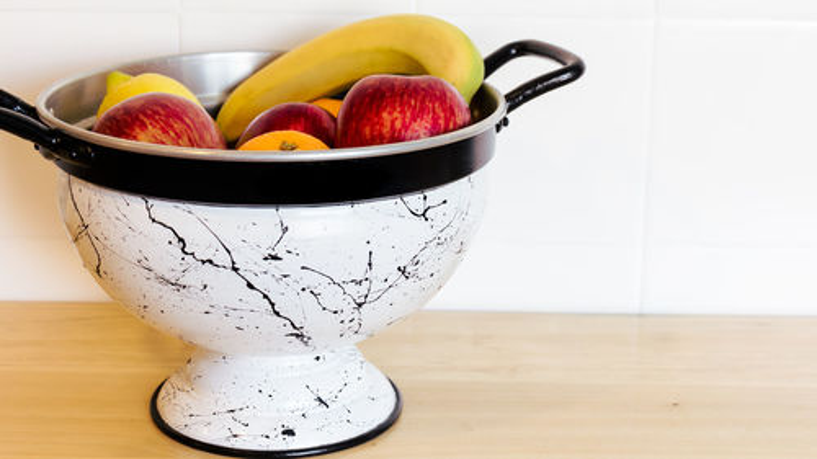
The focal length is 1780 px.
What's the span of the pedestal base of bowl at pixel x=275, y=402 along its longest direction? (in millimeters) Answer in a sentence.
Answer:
Lengthwise, the pedestal base of bowl at pixel x=275, y=402 comes in at around 152 mm.
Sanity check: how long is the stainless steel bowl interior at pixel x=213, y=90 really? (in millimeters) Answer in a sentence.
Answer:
Lengthwise, the stainless steel bowl interior at pixel x=213, y=90 comes in at around 298 mm.
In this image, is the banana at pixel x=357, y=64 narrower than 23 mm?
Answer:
No.
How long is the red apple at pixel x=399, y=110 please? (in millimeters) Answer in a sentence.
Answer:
In the real world, the longest dimension of the red apple at pixel x=399, y=110 is about 75 mm.
